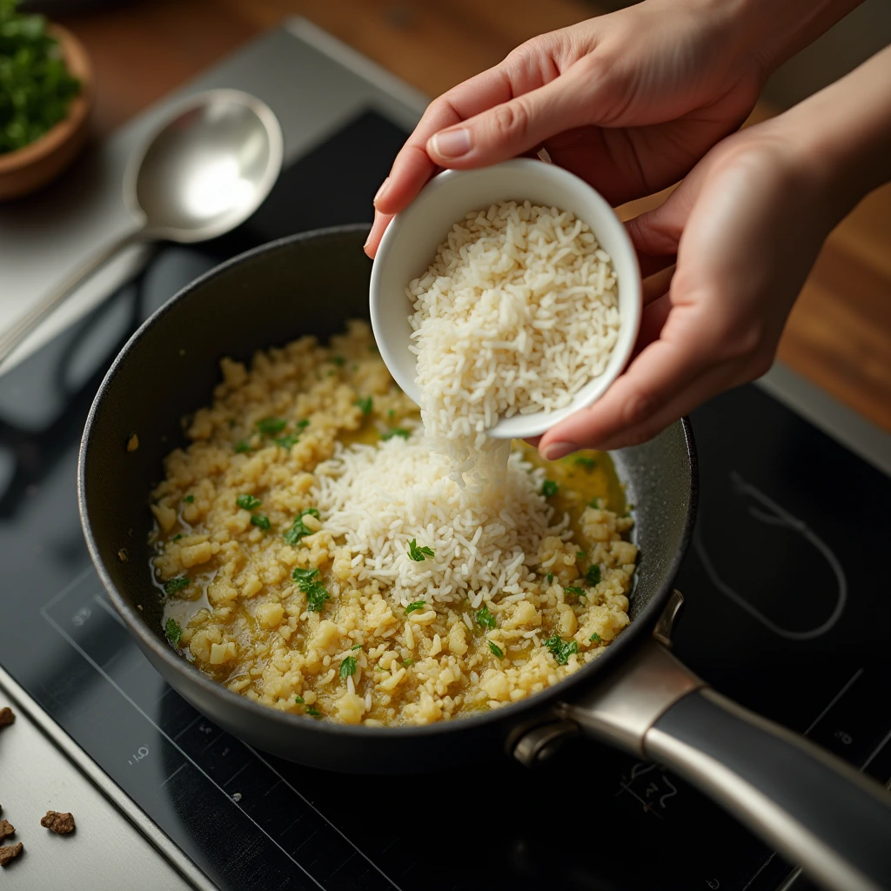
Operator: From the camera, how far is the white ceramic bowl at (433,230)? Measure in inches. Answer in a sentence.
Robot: The depth of the white ceramic bowl at (433,230) is 21.3 inches.
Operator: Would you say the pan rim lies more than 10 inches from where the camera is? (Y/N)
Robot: Y
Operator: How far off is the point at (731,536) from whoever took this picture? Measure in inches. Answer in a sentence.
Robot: The image puts the point at (731,536) at a depth of 24.3 inches.
